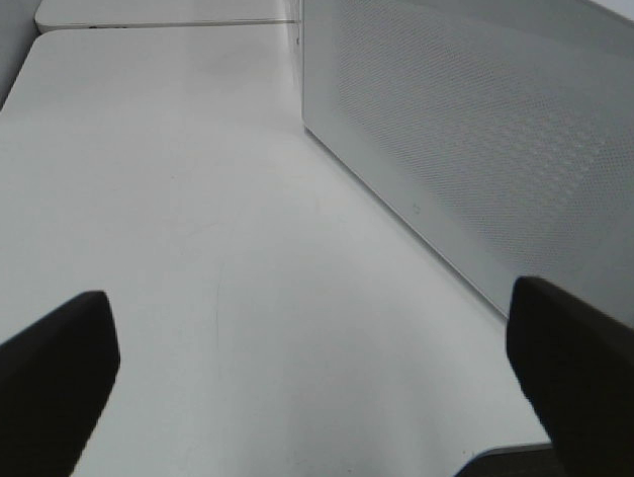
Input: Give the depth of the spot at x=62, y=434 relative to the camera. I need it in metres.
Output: Its depth is about 0.099m.
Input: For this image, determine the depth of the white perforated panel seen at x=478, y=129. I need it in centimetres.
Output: Close to 34.1cm.
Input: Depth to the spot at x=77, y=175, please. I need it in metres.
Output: 0.508m, roughly.
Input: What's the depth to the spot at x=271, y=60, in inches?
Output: Its depth is about 25.2in.
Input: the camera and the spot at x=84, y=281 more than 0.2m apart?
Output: yes
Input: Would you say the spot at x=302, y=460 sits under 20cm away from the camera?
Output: no
